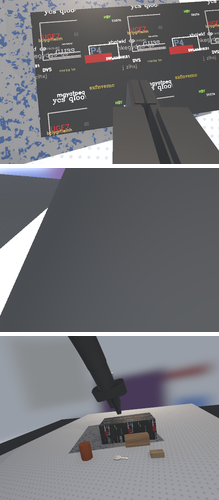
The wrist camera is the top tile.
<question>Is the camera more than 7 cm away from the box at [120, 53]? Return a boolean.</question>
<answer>true</answer>
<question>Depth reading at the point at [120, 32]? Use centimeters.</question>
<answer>Roughly 17 cm from the viewpoint.</answer>
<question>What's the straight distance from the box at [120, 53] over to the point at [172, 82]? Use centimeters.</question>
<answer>6 cm</answer>
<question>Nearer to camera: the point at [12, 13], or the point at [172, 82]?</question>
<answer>That would be the point at [172, 82].</answer>
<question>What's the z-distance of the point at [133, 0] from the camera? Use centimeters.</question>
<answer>Maybe 27 cm.</answer>
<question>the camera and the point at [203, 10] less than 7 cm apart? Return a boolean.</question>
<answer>false</answer>
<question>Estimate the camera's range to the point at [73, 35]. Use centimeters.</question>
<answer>Around 17 cm.</answer>
